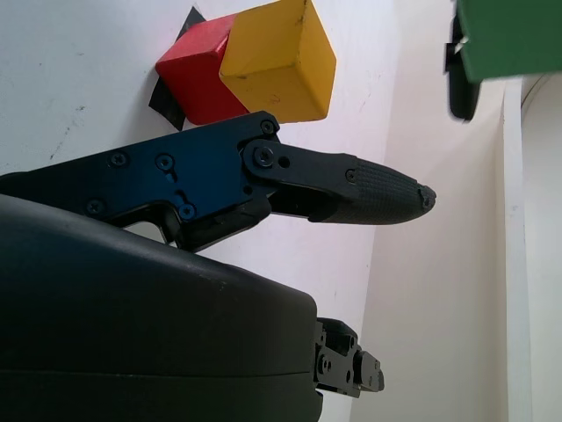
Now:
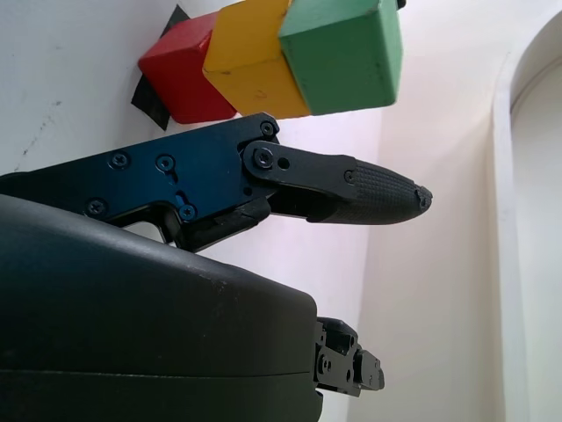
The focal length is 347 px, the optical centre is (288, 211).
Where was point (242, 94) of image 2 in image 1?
[258, 98]
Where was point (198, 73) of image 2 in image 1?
[214, 77]
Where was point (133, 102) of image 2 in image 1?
[150, 105]
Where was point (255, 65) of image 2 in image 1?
[272, 71]
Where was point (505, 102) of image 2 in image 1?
[516, 97]
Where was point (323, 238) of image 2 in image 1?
[331, 234]
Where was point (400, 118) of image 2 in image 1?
[409, 113]
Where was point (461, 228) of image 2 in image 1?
[469, 224]
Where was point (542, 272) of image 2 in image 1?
[549, 270]
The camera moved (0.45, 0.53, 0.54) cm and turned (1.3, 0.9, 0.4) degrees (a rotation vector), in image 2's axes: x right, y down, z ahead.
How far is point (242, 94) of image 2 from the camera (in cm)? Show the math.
Same point in image 1: (258, 98)
Lens distortion: small
Without the rotation = (258, 98) rotated by (-1.3, -0.9, -0.4) degrees = (252, 107)
Shift in y = 107 - 94 = 13 px
Pixels from centre = 107 - 211 = -104 px
Depth = (focal length * move down - pixels from centre * move ahead) / shift = (347 * 0.53 - (-104) * 0.54) / 13 = (183.91 - (-56.16)) / 13 = 240.07 / 13 = 18.5 cm
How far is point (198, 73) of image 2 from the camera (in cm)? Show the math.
Same point in image 1: (214, 77)
Lens distortion: small
Without the rotation = (214, 77) rotated by (-1.3, -0.9, -0.4) degrees = (208, 86)
Shift in y = 86 - 73 = 13 px
Pixels from centre = 86 - 211 = -125 px
Depth = (focal length * move down - pixels from centre * move ahead) / shift = (347 * 0.53 - (-125) * 0.54) / 13 = (183.91 - (-67.5)) / 13 = 251.41 / 13 = 19.3 cm
